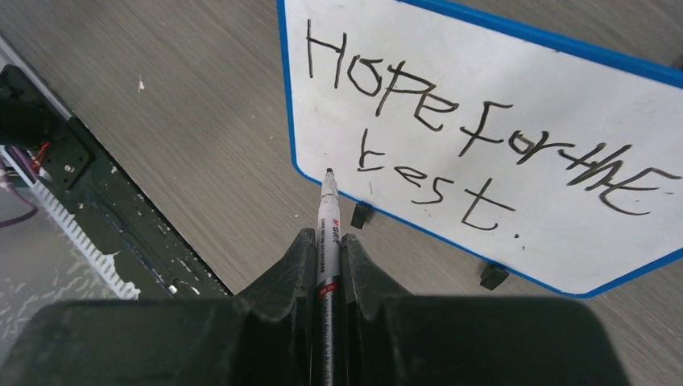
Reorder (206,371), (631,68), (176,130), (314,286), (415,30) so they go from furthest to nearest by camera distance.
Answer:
(176,130) > (415,30) > (631,68) > (314,286) > (206,371)

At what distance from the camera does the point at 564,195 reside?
0.755 ft

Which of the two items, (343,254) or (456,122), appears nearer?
(343,254)

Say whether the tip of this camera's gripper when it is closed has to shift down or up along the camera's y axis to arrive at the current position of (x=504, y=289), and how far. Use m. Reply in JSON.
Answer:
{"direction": "down", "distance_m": 0.075}

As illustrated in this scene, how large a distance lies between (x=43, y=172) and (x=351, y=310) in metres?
0.597

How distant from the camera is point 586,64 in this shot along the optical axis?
0.166 meters

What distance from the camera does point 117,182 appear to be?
0.463 metres

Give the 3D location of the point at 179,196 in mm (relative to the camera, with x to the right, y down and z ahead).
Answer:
(-200, -1, 440)

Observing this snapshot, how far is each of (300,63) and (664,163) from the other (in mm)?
227

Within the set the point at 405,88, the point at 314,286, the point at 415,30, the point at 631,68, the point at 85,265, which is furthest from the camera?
the point at 85,265

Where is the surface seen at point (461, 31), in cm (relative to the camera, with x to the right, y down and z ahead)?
(6.6, -8.7, 18.2)

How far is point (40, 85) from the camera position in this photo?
0.493 meters

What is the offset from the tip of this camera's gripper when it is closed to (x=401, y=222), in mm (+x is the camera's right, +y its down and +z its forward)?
(66, 6, 195)

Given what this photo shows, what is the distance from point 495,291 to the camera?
351 millimetres

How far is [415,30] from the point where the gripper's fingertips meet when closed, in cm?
12.9

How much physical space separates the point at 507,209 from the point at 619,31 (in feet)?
0.686

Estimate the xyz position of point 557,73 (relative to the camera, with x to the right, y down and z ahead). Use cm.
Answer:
(11.2, -6.3, 17.5)

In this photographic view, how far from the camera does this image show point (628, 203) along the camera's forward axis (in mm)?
211

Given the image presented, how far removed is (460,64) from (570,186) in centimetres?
10.9

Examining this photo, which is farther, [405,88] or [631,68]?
[405,88]

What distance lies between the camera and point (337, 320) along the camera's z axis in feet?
0.332

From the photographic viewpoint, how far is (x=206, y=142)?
42.7 cm

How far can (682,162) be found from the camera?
7.06 inches

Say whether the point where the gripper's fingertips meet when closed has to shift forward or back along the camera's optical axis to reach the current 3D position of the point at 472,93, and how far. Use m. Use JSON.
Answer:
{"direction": "forward", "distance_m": 0.057}

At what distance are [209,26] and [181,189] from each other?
0.203m

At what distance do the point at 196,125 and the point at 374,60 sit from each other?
0.943ft

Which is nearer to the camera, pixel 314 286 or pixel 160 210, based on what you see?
pixel 314 286
